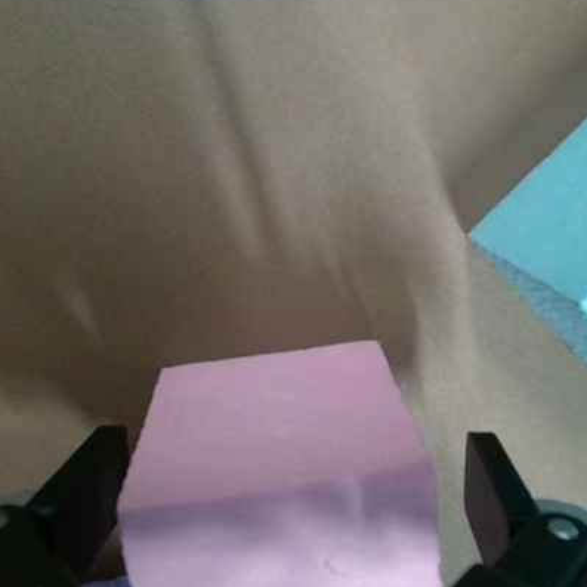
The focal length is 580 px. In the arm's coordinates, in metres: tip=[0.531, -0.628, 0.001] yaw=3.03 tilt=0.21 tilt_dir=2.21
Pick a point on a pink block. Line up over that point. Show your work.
Pink block: at (277, 460)
Going straight down, the gripper lands at: (295, 442)
Offset right in the picture ≈ -0.006 m
Offset up in the picture ≈ 0.028 m (as if seen from straight overhead; perspective puts the point's pixel below the landing spot)
Picture right, in the arm's axes = (cos(yaw), sin(yaw)) = (cos(3.03), sin(3.03)) = (-0.994, 0.111)
Picture up, in the arm's axes = (-sin(yaw), cos(yaw)) = (-0.111, -0.994)
Move = offset right × picture right + offset up × picture up = -0.006 × (-0.994, 0.111) + 0.028 × (-0.111, -0.994) = (0.003, -0.028) m
Goal = tip + move = (0.531, -0.628) + (0.003, -0.028) = (0.534, -0.656) m
Length of the move = √(0.003² + (-0.028)²) = 0.028 m
Lined up to begin with (within 0.02 m)? 0.028 ≥ 0.02, so no
